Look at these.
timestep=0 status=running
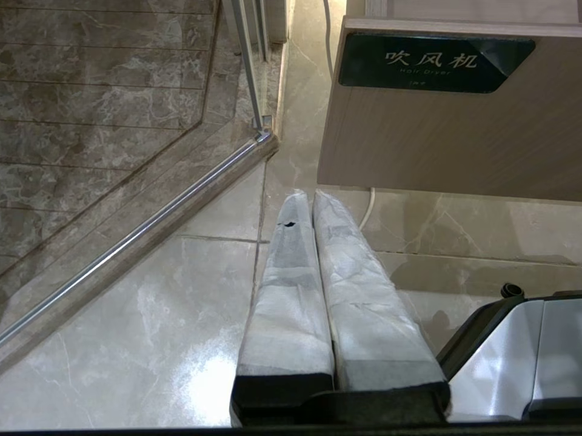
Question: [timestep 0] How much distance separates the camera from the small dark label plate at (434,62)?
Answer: ~22.6 centimetres.

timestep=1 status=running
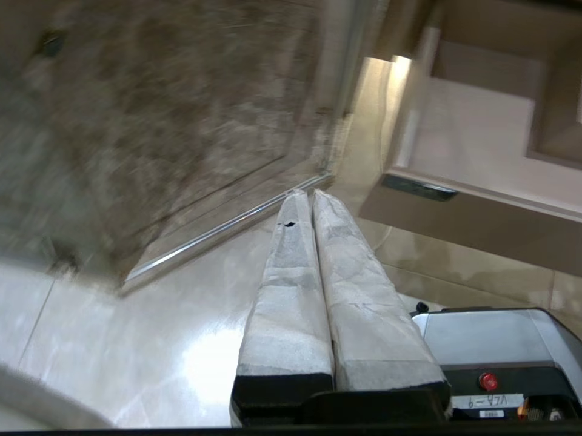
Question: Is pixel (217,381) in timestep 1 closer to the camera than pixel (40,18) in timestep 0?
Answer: No.

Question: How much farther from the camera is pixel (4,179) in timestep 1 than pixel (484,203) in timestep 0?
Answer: 31.8 centimetres.

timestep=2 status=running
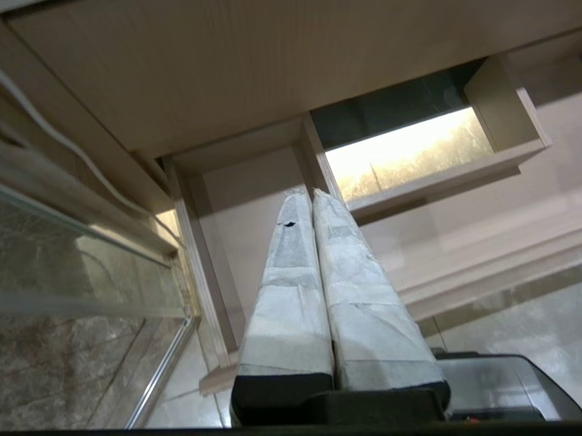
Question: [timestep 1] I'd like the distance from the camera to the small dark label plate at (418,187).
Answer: ~55.1 centimetres.

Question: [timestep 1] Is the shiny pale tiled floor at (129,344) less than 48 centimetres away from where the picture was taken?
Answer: No.

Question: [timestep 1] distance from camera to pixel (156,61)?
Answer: ~108.0 centimetres.

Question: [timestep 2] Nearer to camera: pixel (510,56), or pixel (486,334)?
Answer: Pixel (510,56).

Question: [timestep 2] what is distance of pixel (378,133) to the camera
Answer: ~89.3 centimetres.

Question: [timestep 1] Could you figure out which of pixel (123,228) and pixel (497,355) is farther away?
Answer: Pixel (123,228).

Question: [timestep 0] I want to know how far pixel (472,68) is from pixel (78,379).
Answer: ~64.3 centimetres.

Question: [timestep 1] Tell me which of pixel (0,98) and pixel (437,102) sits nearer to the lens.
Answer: Pixel (437,102).

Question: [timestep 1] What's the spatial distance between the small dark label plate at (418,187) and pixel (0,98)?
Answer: ~110.7 centimetres.

